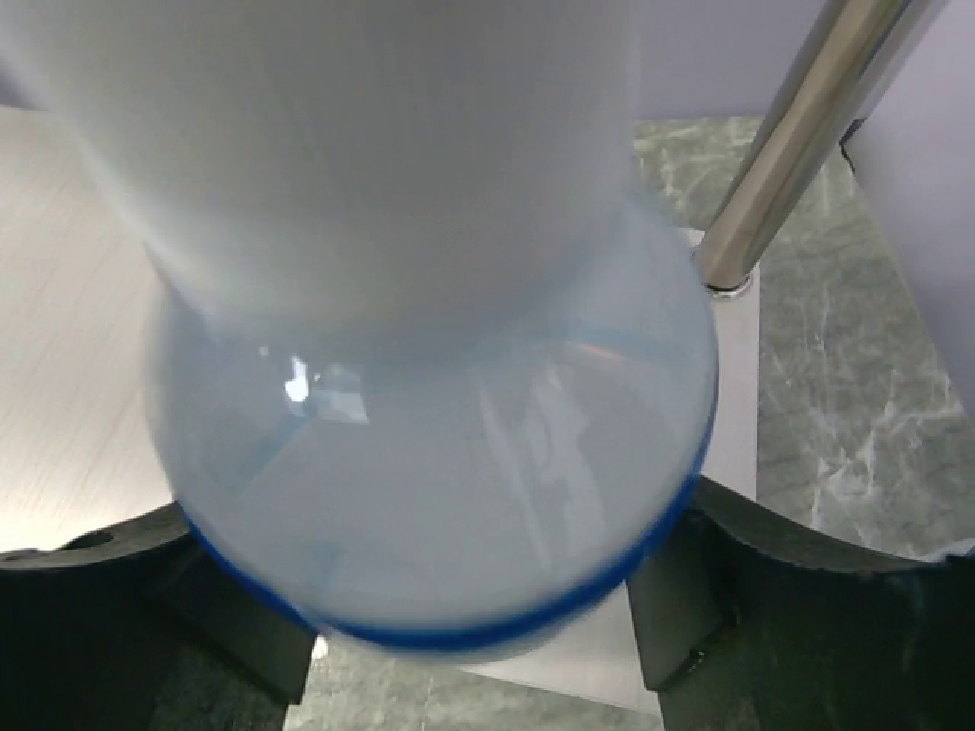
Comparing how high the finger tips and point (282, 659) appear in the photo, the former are higher.
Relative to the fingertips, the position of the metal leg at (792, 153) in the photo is higher.
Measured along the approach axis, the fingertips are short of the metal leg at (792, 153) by 3.8 in.
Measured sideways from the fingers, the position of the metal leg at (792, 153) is 4.0 in to the right.
